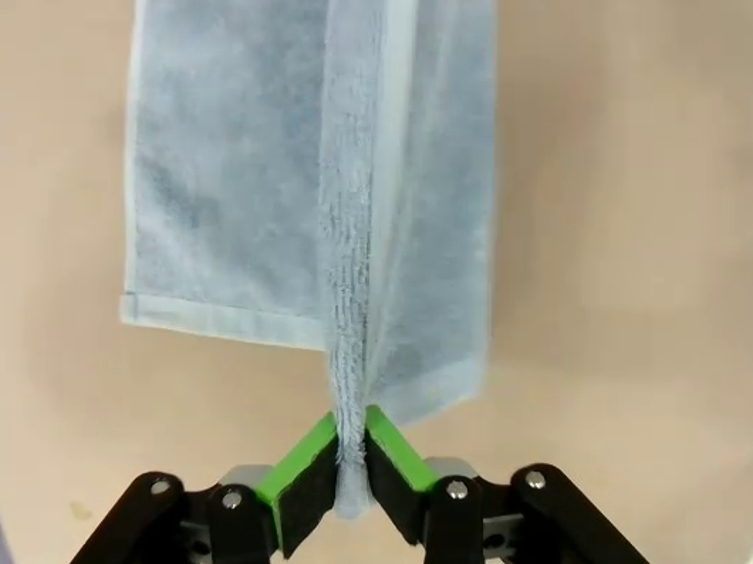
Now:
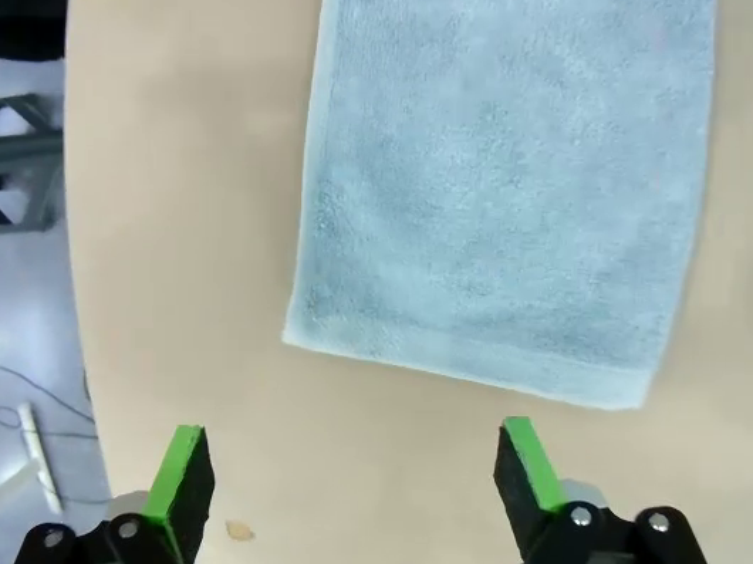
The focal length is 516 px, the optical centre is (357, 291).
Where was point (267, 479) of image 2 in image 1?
[94, 460]
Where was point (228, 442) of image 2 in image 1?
[62, 427]
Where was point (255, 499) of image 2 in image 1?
[87, 479]
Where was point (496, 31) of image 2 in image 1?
[237, 76]
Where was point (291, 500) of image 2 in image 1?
[114, 480]
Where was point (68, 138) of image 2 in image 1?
out of view
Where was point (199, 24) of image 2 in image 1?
[34, 84]
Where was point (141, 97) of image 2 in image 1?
out of view
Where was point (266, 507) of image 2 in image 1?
[96, 487]
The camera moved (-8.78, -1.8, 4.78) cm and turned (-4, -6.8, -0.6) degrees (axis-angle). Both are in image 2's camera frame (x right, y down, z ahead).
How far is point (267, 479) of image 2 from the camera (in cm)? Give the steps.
Match in image 1: (94, 460)
Lens distortion: too large to triangulate
Estimated depth ≈ 27.6 cm
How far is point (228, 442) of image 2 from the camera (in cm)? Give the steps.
Match in image 1: (62, 427)
Lens distortion: too large to triangulate
Estimated depth ≈ 27.5 cm
